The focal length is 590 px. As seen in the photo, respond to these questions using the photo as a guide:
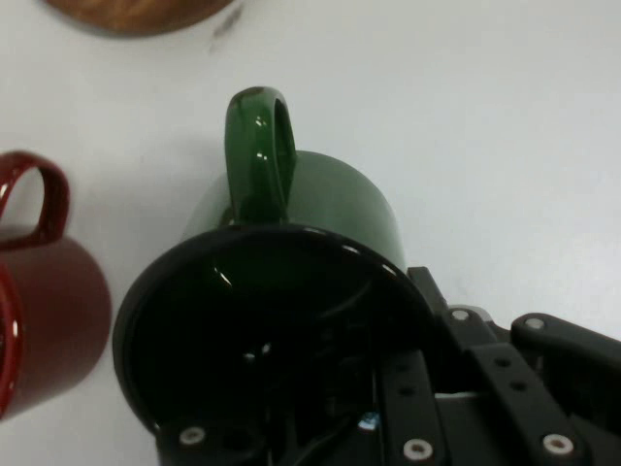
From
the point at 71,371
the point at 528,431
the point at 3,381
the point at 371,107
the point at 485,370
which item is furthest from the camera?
the point at 371,107

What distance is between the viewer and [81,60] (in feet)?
0.967

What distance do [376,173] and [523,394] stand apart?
7.42 inches

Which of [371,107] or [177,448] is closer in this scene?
[177,448]

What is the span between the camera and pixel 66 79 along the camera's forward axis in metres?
0.296

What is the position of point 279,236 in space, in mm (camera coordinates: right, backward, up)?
(-7, -137, -1)

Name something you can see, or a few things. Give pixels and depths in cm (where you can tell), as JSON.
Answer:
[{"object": "green mug", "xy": [319, 210]}, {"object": "red mug", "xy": [44, 290], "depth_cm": 23.8}]

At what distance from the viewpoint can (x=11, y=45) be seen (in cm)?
29.8

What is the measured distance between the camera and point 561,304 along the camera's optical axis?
280 millimetres

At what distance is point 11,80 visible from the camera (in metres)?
0.299

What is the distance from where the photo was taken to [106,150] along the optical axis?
29.5 cm

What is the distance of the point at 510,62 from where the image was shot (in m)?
0.281

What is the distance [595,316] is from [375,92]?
0.489 ft

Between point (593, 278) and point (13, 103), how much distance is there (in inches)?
11.67

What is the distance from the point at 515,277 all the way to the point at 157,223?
177 millimetres

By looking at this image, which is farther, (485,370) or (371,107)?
(371,107)

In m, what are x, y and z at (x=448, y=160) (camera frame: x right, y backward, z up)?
(0.066, -0.284, 0.035)

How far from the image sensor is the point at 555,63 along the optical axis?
0.918 ft
